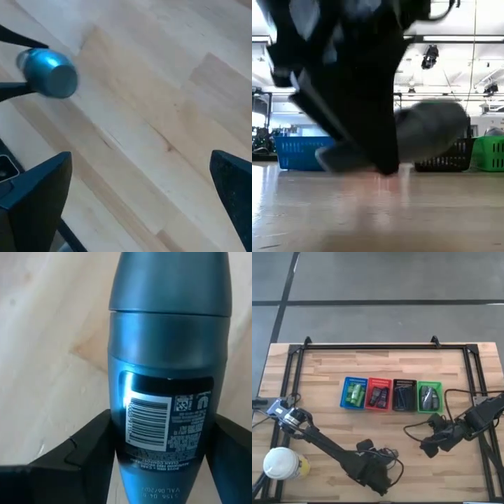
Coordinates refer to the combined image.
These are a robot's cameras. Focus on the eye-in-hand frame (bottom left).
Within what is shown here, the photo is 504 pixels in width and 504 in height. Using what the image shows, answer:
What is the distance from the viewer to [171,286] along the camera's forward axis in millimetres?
64

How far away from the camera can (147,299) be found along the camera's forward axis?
0.216 ft

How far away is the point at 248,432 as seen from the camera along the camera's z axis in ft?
0.257

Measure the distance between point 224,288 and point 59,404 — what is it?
11.1cm

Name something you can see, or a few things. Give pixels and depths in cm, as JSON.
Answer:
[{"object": "grey-blue roll-on bottle", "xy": [167, 357], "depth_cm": 6.7}]

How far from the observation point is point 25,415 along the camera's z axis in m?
0.144

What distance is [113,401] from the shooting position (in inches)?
3.28

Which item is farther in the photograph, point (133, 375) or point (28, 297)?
point (28, 297)

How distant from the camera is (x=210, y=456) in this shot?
0.292 feet

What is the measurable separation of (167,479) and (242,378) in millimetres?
77

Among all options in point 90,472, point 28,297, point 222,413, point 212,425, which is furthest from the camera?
point 28,297

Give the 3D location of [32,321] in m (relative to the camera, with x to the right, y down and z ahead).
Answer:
(-0.061, -0.037, 0.152)

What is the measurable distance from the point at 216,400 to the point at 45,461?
0.058 m

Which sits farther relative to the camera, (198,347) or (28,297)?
(28,297)

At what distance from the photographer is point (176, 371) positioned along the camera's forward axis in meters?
0.067

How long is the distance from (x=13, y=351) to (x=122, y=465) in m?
0.106

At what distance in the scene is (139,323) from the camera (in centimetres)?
6.8

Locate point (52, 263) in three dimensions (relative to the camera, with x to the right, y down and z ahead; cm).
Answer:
(-4.9, -7.7, 15.5)
